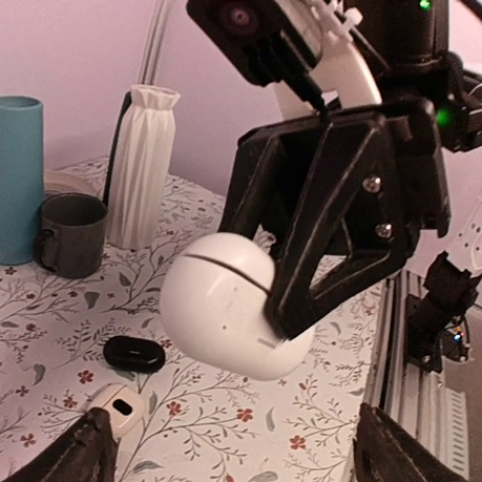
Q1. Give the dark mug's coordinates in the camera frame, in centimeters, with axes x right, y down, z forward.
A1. (-19.7, -1.0, 40.4)

